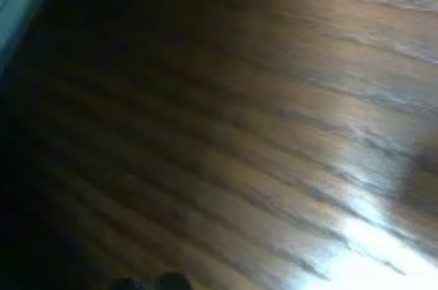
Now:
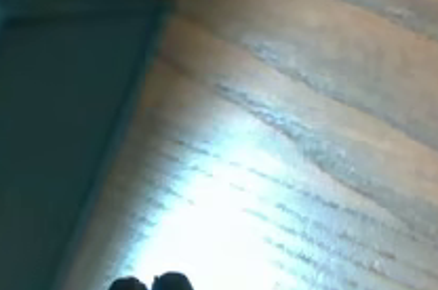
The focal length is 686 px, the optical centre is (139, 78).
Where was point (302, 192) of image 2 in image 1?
out of view
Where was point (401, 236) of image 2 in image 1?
out of view
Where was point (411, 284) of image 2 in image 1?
out of view
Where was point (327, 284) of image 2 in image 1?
out of view
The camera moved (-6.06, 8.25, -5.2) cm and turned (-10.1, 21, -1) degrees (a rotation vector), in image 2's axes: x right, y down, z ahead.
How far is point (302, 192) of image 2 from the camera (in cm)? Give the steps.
In image 1: out of view, so can't triangulate
Estimated depth ≈ 19.2 cm
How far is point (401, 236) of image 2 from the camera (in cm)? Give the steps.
In image 1: out of view, so can't triangulate
Estimated depth ≈ 18.1 cm
